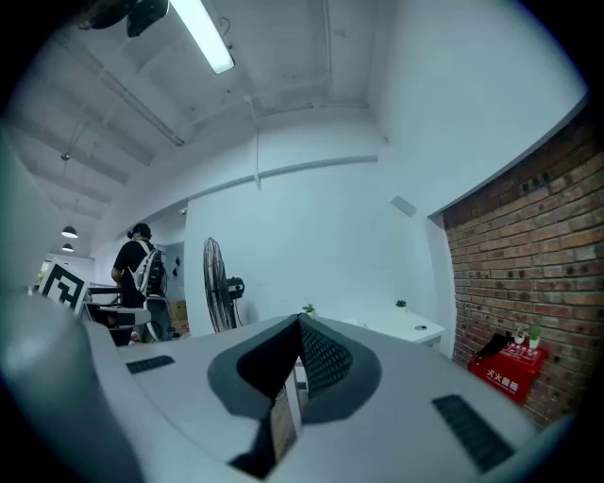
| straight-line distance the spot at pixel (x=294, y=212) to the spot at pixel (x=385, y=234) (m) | 0.798 |
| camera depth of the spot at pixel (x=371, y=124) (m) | 1.226 |
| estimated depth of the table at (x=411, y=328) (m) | 0.545 |
